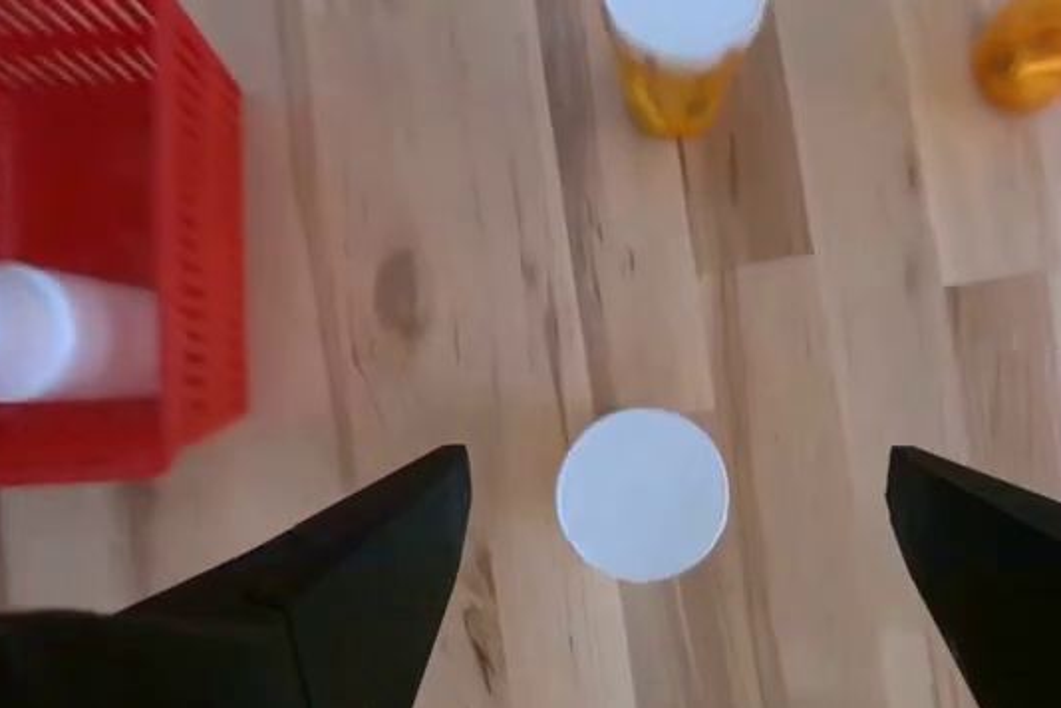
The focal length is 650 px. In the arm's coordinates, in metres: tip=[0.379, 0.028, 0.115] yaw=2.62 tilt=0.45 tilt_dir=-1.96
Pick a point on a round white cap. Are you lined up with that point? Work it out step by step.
Round white cap: pixel (644, 490)
Where the gripper would land: (682, 450)
Offset right in the image ~ -0.011 m
Offset up in the image ~ -0.010 m
Image right, in the arm's axes = (cos(yaw), sin(yaw)) = (cos(2.62), sin(2.62)) = (-0.867, 0.498)
Image up, in the arm's axes = (-sin(yaw), cos(yaw)) = (-0.498, -0.867)
Move = offset right * image right + offset up * image up = -0.011 * (-0.867, 0.498) + (-0.010) * (-0.498, -0.867) = (0.015, 0.003) m
New position = tip + move = (0.379, 0.028) + (0.015, 0.003) = (0.394, 0.031) m
Length of the move = sqrt(0.015**2 + 0.003**2) = 0.015 m
Lined up (within 0.02 m)? 0.015 < 0.02, so yes
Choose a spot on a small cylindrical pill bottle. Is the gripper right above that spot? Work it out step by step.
Small cylindrical pill bottle: pixel (1056, 40)
Where the gripper would land: (682, 450)
Offset right in the image ~ 0.116 m
Offset up in the image ~ 0.125 m
Image right, in the arm's axes = (cos(yaw), sin(yaw)) = (cos(2.62), sin(2.62)) = (-0.867, 0.498)
Image up, in the arm's axes = (-sin(yaw), cos(yaw)) = (-0.498, -0.867)
Move = offset right * image right + offset up * image up = 0.116 * (-0.867, 0.498) + 0.125 * (-0.498, -0.867) = (-0.163, -0.051) m
New position = tip + move = (0.379, 0.028) + (-0.163, -0.051) = (0.216, -0.023) m
Length of the move = sqrt((-0.163)**2 + (-0.051)**2) = 0.171 m
Lined up (within 0.02 m)? 0.171 >= 0.02, so no
